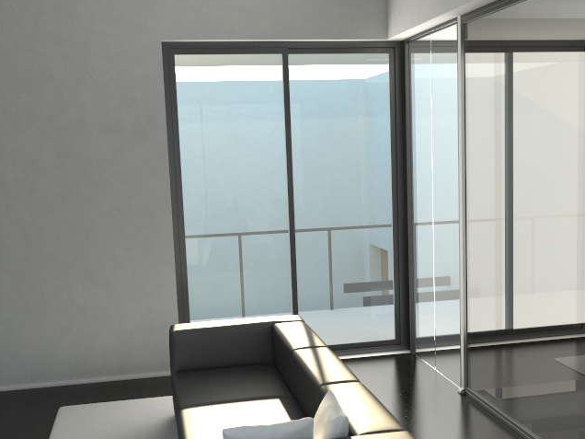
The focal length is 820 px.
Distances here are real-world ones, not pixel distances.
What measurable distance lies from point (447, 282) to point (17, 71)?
3.65 meters

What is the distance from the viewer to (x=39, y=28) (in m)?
6.39

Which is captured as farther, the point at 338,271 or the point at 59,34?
the point at 338,271

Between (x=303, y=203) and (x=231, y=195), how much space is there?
2.03 ft

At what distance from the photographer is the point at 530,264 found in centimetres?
478

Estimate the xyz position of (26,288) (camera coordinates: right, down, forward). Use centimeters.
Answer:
(-209, 55, 652)

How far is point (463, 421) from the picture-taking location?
209 inches

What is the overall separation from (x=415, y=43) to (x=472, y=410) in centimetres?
298

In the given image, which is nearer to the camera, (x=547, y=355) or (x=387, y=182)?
(x=547, y=355)

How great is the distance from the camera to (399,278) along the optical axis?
7180mm

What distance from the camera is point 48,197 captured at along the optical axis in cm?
649

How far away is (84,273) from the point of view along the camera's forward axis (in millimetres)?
6589

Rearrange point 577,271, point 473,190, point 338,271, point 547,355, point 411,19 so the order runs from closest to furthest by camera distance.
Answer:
point 577,271, point 547,355, point 473,190, point 411,19, point 338,271

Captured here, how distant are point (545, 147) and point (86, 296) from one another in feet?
12.6

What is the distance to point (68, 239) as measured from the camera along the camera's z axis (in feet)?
21.5

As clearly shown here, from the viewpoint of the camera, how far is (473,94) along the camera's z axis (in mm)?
5518

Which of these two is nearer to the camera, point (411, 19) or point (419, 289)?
point (411, 19)

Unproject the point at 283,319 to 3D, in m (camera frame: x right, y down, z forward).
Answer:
(-0.06, 0.69, 5.60)

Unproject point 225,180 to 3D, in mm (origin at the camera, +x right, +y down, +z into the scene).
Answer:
(-550, -317, 6830)

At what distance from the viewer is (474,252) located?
5621 millimetres

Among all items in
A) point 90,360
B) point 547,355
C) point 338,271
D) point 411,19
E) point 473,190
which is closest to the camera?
point 547,355

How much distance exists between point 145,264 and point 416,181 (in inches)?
91.7

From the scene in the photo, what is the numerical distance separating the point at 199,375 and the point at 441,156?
8.05ft
